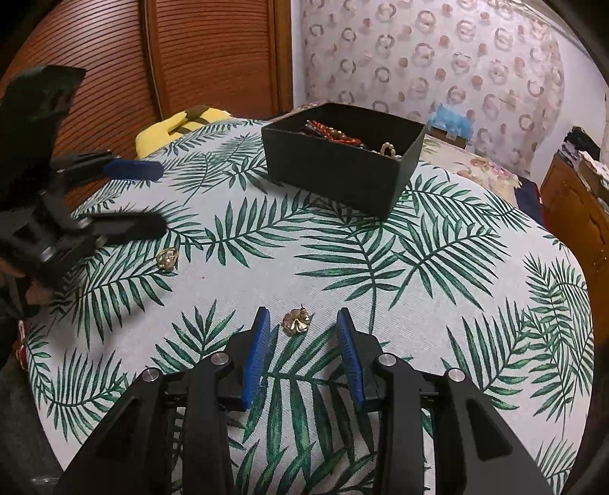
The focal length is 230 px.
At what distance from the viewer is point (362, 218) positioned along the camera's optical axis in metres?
0.187

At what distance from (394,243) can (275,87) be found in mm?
1366

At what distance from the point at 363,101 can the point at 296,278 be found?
215.4 cm

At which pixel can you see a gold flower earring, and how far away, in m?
(296, 322), 0.129 m

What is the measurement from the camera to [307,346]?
12.3 cm

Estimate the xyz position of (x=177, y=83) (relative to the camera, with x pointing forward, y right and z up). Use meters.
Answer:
(0.637, -0.499, 0.689)

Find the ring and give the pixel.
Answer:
(168, 259)

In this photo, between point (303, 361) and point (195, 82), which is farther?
point (195, 82)

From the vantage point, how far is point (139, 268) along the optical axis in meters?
0.162

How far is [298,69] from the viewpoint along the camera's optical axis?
1.710m

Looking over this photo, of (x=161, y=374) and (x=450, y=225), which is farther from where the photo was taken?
(x=450, y=225)

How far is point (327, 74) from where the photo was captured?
65.25 inches

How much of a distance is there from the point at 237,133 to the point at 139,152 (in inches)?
14.63

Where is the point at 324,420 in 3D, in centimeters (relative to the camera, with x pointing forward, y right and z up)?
(9.6, 1.1, -8.1)

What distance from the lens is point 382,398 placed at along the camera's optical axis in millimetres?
63

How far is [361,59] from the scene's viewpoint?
4.619 feet

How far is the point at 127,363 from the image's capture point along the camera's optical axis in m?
0.110

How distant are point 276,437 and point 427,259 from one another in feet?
0.499

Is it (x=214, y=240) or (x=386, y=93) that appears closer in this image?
(x=214, y=240)
